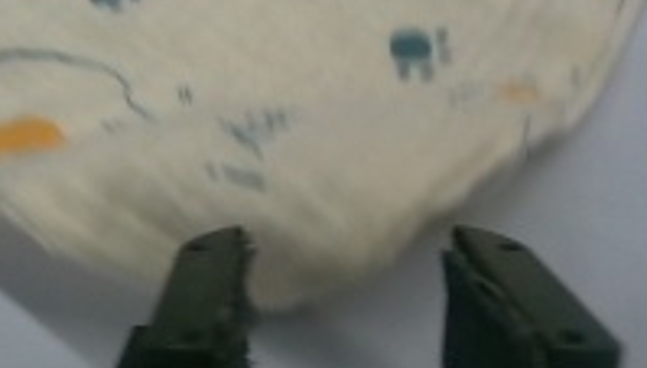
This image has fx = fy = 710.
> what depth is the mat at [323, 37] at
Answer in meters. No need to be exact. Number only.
0.19
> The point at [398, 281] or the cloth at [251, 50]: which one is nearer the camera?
point at [398, 281]
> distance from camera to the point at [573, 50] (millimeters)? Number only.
177
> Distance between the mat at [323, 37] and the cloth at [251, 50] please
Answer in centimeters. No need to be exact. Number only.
2
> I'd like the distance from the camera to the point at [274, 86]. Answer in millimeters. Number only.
181
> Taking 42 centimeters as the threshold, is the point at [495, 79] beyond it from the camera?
no
